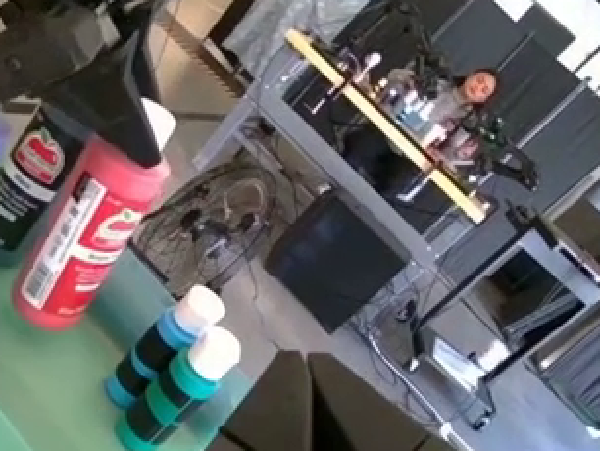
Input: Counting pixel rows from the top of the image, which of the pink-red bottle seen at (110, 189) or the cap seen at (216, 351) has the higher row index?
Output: The cap
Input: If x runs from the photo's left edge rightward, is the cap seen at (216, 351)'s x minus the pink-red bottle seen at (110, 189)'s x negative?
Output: No
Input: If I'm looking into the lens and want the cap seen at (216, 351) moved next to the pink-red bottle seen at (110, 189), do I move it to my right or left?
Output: Right
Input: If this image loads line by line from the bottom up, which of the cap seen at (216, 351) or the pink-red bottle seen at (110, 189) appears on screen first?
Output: The cap
